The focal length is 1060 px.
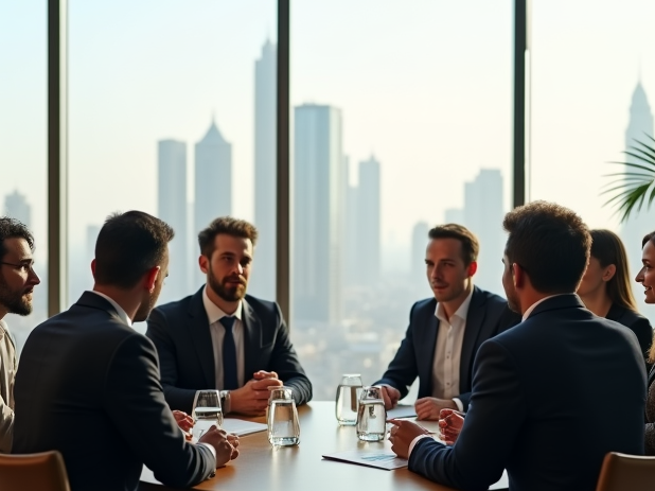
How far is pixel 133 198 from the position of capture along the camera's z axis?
6.05 m

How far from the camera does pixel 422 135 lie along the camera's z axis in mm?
6037

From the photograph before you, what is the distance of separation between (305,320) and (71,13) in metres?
2.20

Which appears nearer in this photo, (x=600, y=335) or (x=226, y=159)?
(x=600, y=335)

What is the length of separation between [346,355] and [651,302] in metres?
2.70

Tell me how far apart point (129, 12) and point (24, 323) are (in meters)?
1.89

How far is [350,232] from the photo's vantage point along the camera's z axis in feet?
20.0

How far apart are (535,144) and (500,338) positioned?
3.62m

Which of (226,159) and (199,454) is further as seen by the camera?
(226,159)

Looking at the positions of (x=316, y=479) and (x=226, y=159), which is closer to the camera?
(x=316, y=479)

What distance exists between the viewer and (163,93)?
604 centimetres

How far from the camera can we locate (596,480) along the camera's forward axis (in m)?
2.52

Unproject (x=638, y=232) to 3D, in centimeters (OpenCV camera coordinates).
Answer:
(181, -7, 619)

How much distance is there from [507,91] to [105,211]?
2.39 metres

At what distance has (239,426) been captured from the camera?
11.4 feet

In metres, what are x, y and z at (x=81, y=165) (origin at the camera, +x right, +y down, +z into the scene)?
(-1.42, -0.46, 6.06)

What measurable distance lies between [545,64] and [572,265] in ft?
11.8

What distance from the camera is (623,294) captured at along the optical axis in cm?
399

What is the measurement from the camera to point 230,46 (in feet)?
19.9

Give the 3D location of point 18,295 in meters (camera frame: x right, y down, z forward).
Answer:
(-1.01, 0.16, 3.43)

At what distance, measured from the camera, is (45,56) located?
603 centimetres
